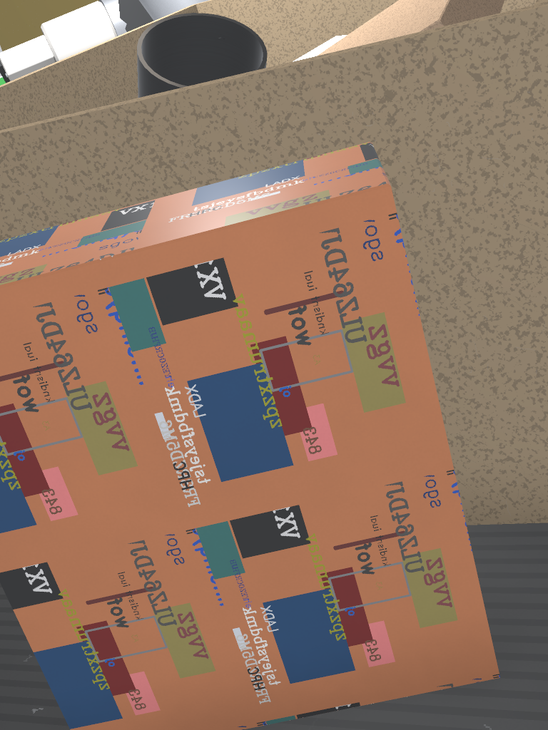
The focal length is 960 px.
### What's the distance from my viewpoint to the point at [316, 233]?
28.7 centimeters

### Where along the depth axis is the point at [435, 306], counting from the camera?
40.0 centimeters

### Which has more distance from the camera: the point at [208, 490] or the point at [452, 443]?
The point at [452, 443]

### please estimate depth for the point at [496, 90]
35.2 centimeters

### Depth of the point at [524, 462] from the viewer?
42.3 centimeters

